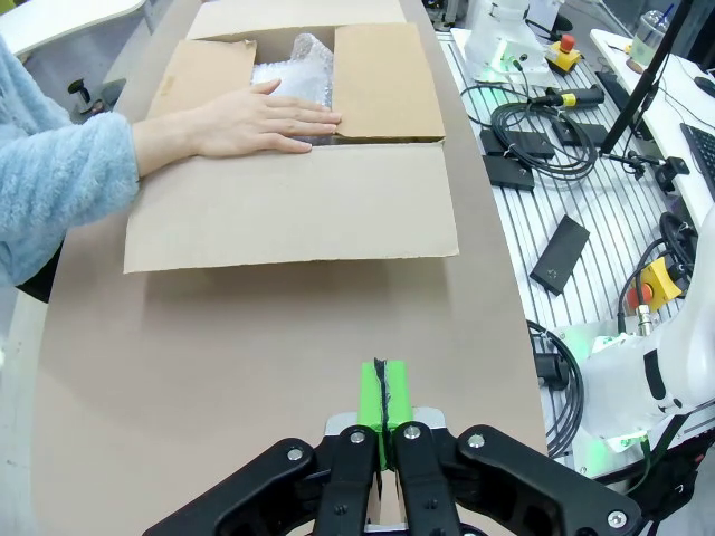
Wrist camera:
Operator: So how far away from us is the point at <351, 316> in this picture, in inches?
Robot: 16.9 in
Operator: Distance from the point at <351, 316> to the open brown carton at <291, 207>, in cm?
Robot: 13.4 cm
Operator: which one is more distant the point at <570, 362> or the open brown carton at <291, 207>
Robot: The point at <570, 362>
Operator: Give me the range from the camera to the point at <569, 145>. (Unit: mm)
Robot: 754 mm
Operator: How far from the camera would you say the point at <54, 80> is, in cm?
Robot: 205.0 cm
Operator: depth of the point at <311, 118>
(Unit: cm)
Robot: 41.4 cm
